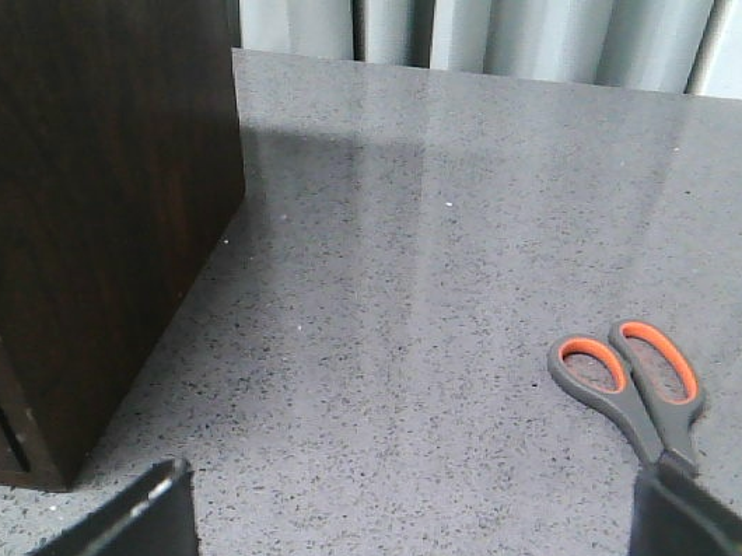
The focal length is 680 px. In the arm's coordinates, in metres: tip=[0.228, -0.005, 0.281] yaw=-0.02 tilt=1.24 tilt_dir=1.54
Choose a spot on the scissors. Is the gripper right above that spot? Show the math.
Scissors: at (653, 420)
Where the gripper would land: below the image
Error right in the image ≈ 0.121 m
Error up in the image ≈ 0.164 m
Image right, in the arm's axes = (cos(yaw), sin(yaw)) = (cos(-0.02), sin(-0.02)) = (1.000, -0.020)
Image up, in the arm's axes = (-sin(yaw), cos(yaw)) = (0.020, 1.000)
Move = error right × image right + error up × image up = 0.121 × (1.000, -0.020) + 0.164 × (0.020, 1.000) = (0.124, 0.162) m
New position = tip + move = (0.228, -0.005) + (0.124, 0.162) = (0.352, 0.157) m
Length of the move = √(0.124² + 0.162²) = 0.204 m
Lined up (within 0.02 m)? 0.204 ≥ 0.02, so no
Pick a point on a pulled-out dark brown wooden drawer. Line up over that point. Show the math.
Pulled-out dark brown wooden drawer: at (108, 181)
Where the gripper would land: below the image
Error right in the image ≈ -0.130 m
Error up in the image ≈ 0.194 m
Image right, in the arm's axes = (cos(yaw), sin(yaw)) = (cos(-0.02), sin(-0.02)) = (1.000, -0.020)
Image up, in the arm's axes = (-sin(yaw), cos(yaw)) = (0.020, 1.000)
Move = error right × image right + error up × image up = -0.130 × (1.000, -0.020) + 0.194 × (0.020, 1.000) = (-0.126, 0.197) m
New position = tip + move = (0.228, -0.005) + (-0.126, 0.197) = (0.102, 0.192) m
Length of the move = √((-0.126)² + 0.197²) = 0.234 m
Lined up already (within 0.02 m)? 0.234 ≥ 0.02, so no
